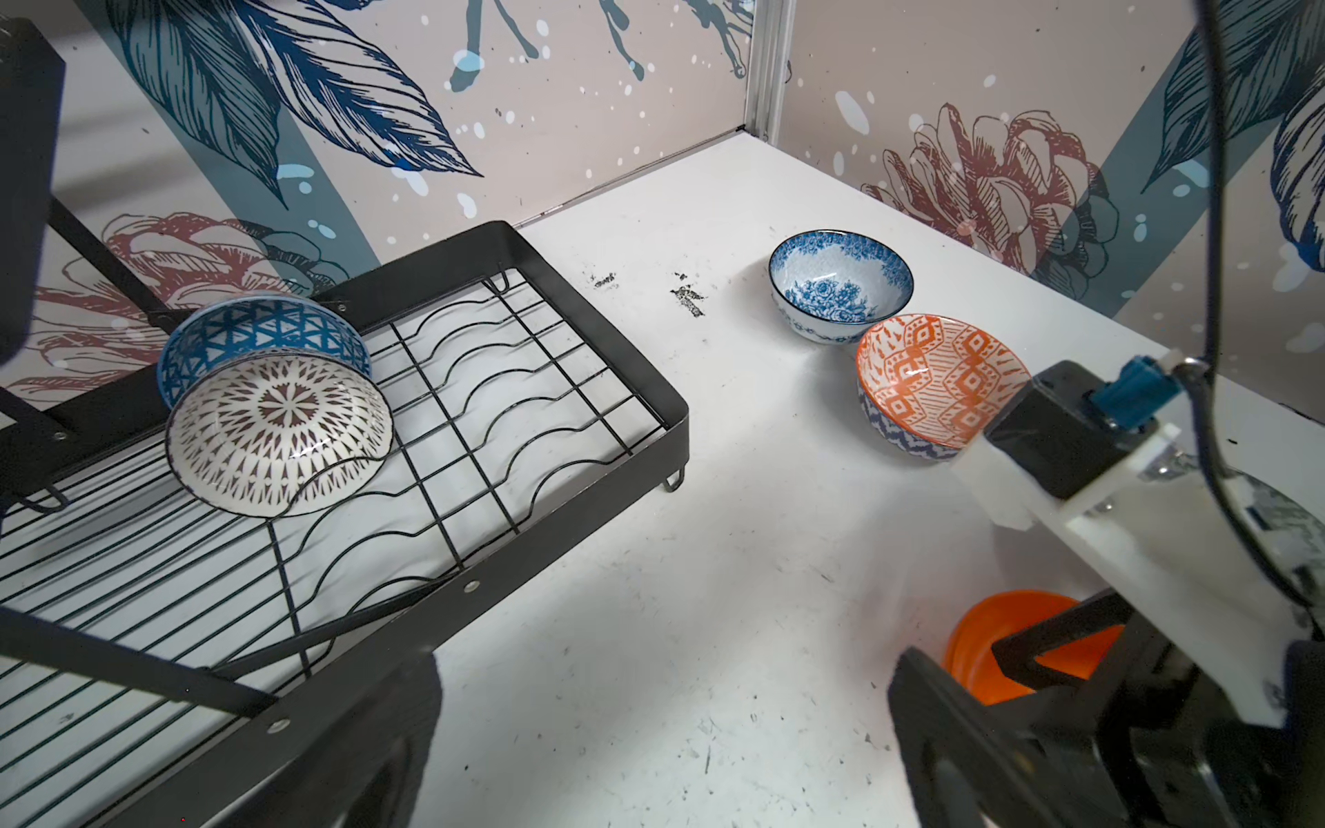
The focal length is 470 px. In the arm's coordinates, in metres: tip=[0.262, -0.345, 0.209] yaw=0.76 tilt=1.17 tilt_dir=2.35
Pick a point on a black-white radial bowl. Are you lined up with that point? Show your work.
Black-white radial bowl: pixel (278, 432)
Where the gripper would land, going straight down: (666, 768)
Gap right in the image ≈ -0.272 m
Gap up in the image ≈ 0.180 m
Image right, in the arm's axes = (cos(yaw), sin(yaw)) = (cos(0.76), sin(0.76)) = (0.725, 0.689)
Image up, in the arm's axes = (-sin(yaw), cos(yaw)) = (-0.689, 0.725)
Move = gap right × image right + gap up × image up = -0.272 × (0.725, 0.689) + 0.180 × (-0.689, 0.725) = (-0.321, -0.057) m
Goal = tip + move = (0.262, -0.345) + (-0.321, -0.057) = (-0.059, -0.402) m
Distance to move = √((-0.321)² + (-0.057)²) = 0.326 m
Lined up (within 0.02 m)? 0.326 ≥ 0.02, so no
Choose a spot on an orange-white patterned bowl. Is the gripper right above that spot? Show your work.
Orange-white patterned bowl: pixel (940, 375)
Where the gripper would land, going straight down: (666, 768)
Gap right in the image ≈ 0.223 m
Gap up in the image ≈ 0.233 m
Image right, in the arm's axes = (cos(yaw), sin(yaw)) = (cos(0.76), sin(0.76)) = (0.725, 0.689)
Image up, in the arm's axes = (-sin(yaw), cos(yaw)) = (-0.689, 0.725)
Move = gap right × image right + gap up × image up = 0.223 × (0.725, 0.689) + 0.233 × (-0.689, 0.725) = (0.001, 0.323) m
Goal = tip + move = (0.262, -0.345) + (0.001, 0.323) = (0.263, -0.022) m
Distance to move = √(0.001² + 0.323²) = 0.323 m
Lined up (within 0.02 m)? 0.323 ≥ 0.02, so no
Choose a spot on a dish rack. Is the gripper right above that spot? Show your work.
Dish rack: pixel (200, 631)
Where the gripper would land, going straight down: (666, 768)
Gap right in the image ≈ -0.273 m
Gap up in the image ≈ 0.062 m
Image right, in the arm's axes = (cos(yaw), sin(yaw)) = (cos(0.76), sin(0.76)) = (0.725, 0.689)
Image up, in the arm's axes = (-sin(yaw), cos(yaw)) = (-0.689, 0.725)
Move = gap right × image right + gap up × image up = -0.273 × (0.725, 0.689) + 0.062 × (-0.689, 0.725) = (-0.241, -0.143) m
Goal = tip + move = (0.262, -0.345) + (-0.241, -0.143) = (0.021, -0.488) m
Distance to move = √((-0.241)² + (-0.143)²) = 0.280 m
Lined up (within 0.02 m)? 0.280 ≥ 0.02, so no
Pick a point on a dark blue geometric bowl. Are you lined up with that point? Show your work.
Dark blue geometric bowl: pixel (241, 326)
Where the gripper would land, going straight down: (666, 768)
Gap right in the image ≈ -0.270 m
Gap up in the image ≈ 0.211 m
Image right, in the arm's axes = (cos(yaw), sin(yaw)) = (cos(0.76), sin(0.76)) = (0.725, 0.689)
Image up, in the arm's axes = (-sin(yaw), cos(yaw)) = (-0.689, 0.725)
Move = gap right × image right + gap up × image up = -0.270 × (0.725, 0.689) + 0.211 × (-0.689, 0.725) = (-0.341, -0.033) m
Goal = tip + move = (0.262, -0.345) + (-0.341, -0.033) = (-0.079, -0.378) m
Distance to move = √((-0.341)² + (-0.033)²) = 0.343 m
Lined up (within 0.02 m)? 0.343 ≥ 0.02, so no
